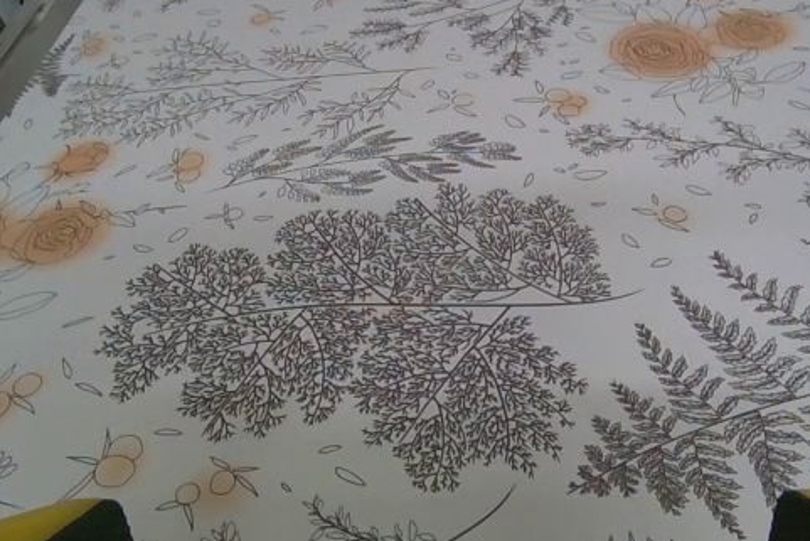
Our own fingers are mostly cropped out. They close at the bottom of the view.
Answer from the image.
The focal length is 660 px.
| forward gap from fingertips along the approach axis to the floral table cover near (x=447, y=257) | 12 cm |
